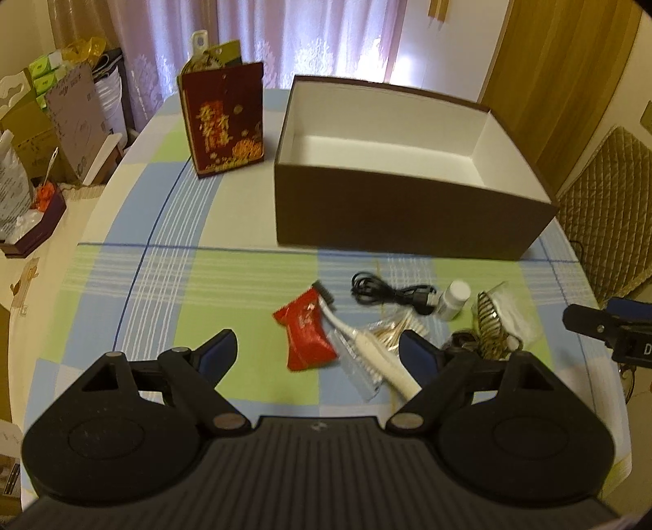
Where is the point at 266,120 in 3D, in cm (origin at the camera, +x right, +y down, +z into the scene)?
(-10.3, -27.4, 53.2)

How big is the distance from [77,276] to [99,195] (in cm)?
65.7

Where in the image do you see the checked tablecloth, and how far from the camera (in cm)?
[195,281], 32.9 cm

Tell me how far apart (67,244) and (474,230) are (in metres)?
1.003

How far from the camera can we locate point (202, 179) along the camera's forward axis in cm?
42.8

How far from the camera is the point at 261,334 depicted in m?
0.302

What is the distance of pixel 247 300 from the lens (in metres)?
0.322

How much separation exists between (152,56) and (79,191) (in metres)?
0.852

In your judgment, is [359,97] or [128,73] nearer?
[359,97]

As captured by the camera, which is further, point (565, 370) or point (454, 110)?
point (454, 110)

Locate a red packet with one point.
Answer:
(306, 331)

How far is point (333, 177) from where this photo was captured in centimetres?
27.8

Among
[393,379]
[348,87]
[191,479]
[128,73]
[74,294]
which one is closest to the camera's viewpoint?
[191,479]

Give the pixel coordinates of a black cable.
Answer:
(391, 292)

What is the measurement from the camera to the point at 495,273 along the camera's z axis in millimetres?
372

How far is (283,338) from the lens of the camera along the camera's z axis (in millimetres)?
301

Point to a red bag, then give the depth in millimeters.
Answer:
(223, 117), 356 millimeters

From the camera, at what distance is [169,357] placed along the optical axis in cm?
8.9

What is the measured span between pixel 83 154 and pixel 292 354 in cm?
122.6

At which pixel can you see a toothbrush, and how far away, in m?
[368, 347], 0.268 m

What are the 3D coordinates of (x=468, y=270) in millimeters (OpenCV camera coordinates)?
(197, 10, 370)

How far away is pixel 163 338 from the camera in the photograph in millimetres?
285
